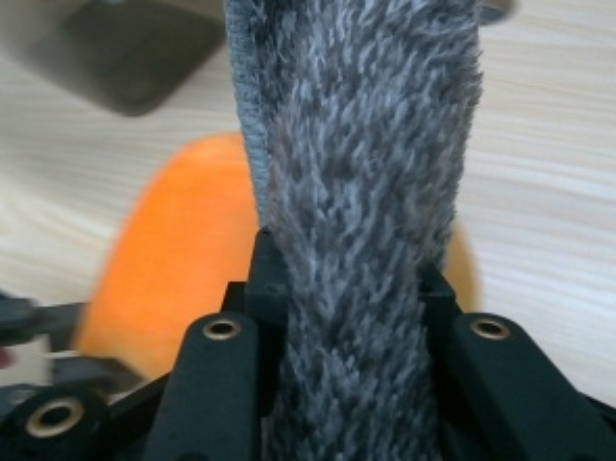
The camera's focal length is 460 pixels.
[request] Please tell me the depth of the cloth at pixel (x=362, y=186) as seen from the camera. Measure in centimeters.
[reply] The camera is 7.2 cm from the cloth at pixel (x=362, y=186).
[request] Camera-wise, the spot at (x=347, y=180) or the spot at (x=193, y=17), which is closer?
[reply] It's the spot at (x=347, y=180).
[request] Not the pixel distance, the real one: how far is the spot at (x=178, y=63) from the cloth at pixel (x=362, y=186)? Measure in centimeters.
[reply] I'd say 30.8 cm.
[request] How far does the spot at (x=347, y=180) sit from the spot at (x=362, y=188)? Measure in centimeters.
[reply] Just about 0.3 cm.
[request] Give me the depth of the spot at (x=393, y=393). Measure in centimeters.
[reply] Close to 6.9 cm.
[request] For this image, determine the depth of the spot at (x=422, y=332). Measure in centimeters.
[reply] 7.5 cm, roughly.
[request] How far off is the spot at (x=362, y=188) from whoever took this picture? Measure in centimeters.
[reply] 7.2 cm or so.
